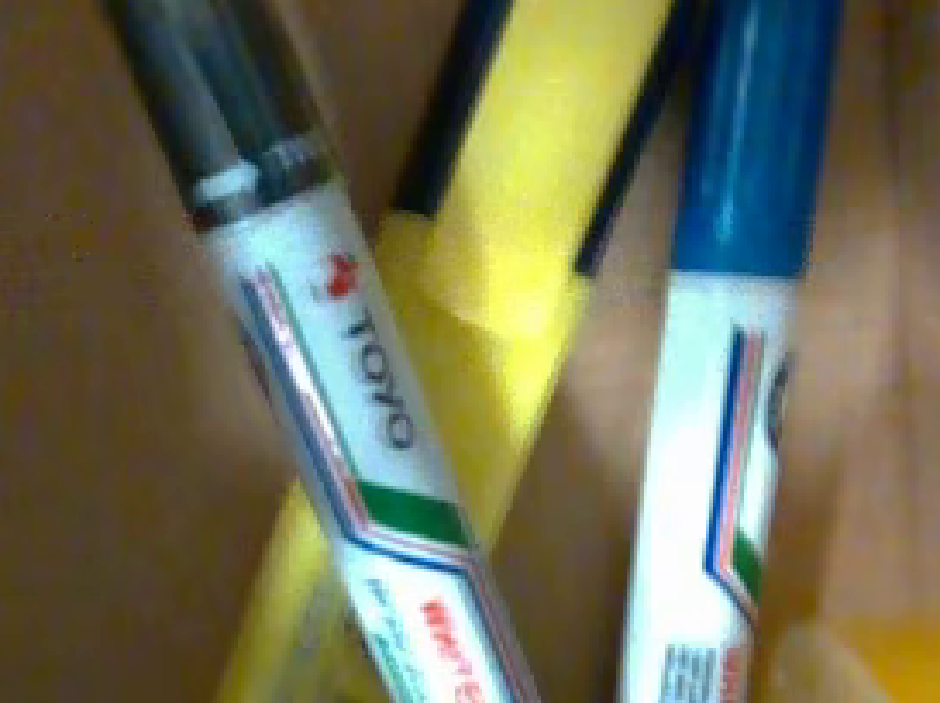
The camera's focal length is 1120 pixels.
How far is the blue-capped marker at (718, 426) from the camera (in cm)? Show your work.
Real size ≈ 1.4 cm
Endpoints: (653, 417), (776, 435)
Size in the image = √((776 - 653)² + (435 - 417)²) = 124 px
Depth = focal length · real size / size in the image = 1120 · 1.4 / 124 = 12.6 cm
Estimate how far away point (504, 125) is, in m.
0.120
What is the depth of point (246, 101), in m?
0.097
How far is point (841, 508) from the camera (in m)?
0.144
